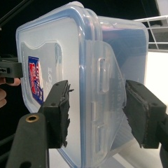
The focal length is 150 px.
More than 9 centimetres between the camera and the spot at pixel column 164, row 141? Answer yes or no.
Answer:
no
Out of the spot at pixel column 140, row 137 and the spot at pixel column 20, row 103, which is closer in?
Answer:
the spot at pixel column 140, row 137
Given the spot at pixel column 155, row 88 and the spot at pixel column 44, row 59, return the one closer to the camera.
Answer:
the spot at pixel column 44, row 59
Need the camera-distance difference: the spot at pixel column 9, row 129 minus the spot at pixel column 98, row 38. In centimetres, please. Say it as you would aloud.
Answer:
one hundred eighteen centimetres
Between the spot at pixel column 9, row 129 and the spot at pixel column 140, row 137, how far is it? In centimetres, please. Say it as you would aloud.
Answer:
one hundred forty centimetres
What's the as-the-crow-flies distance from the spot at pixel column 164, row 141 to the spot at pixel column 44, row 59? In centimetres, please. Say it as you would aloud.
Answer:
sixteen centimetres
what's the real distance the spot at pixel column 98, row 38 to the spot at pixel column 20, row 103
In centimetres, please. Say it as you would aloud.
Answer:
one hundred twenty-nine centimetres
